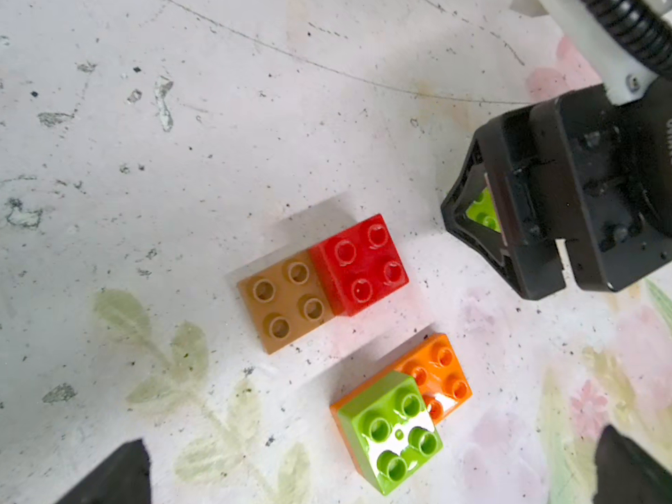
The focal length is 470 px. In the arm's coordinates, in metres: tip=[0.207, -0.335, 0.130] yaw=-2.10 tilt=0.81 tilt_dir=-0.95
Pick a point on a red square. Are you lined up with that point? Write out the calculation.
Red square: at (355, 259)
Going straight down, the gripper lands at: (268, 396)
Gap right in the picture: about 0.028 m
Gap up in the picture: about 0.053 m
Picture right, in the arm's axes = (cos(yaw), sin(yaw)) = (cos(-2.10), sin(-2.10)) = (-0.505, -0.863)
Picture up, in the arm's axes = (-sin(yaw), cos(yaw)) = (0.863, -0.505)
Move = gap right * picture right + gap up * picture up = 0.028 * (-0.505, -0.863) + 0.053 * (0.863, -0.505) = (0.032, -0.051) m
Target = tip + move = (0.207, -0.335) + (0.032, -0.051) = (0.239, -0.386) m
Distance to move = sqrt(0.032^2 + (-0.051)^2) = 0.060 m
Lined up (within 0.02 m)? 0.060 >= 0.02, so no
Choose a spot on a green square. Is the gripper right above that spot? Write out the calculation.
Green square: at (388, 427)
Going straight down, the gripper lands at: (268, 396)
Gap right in the picture: about 0.042 m
Gap up in the picture: about -0.009 m
Picture right, in the arm's axes = (cos(yaw), sin(yaw)) = (cos(-2.10), sin(-2.10)) = (-0.505, -0.863)
Picture up, in the arm's axes = (-sin(yaw), cos(yaw)) = (0.863, -0.505)
Move = gap right * picture right + gap up * picture up = 0.042 * (-0.505, -0.863) + (-0.009) * (0.863, -0.505) = (-0.029, -0.032) m
Target = tip + move = (0.207, -0.335) + (-0.029, -0.032) = (0.178, -0.367) m
Distance to move = sqrt((-0.029)^2 + (-0.032)^2) = 0.043 m
Lined up (within 0.02 m)? 0.043 >= 0.02, so no
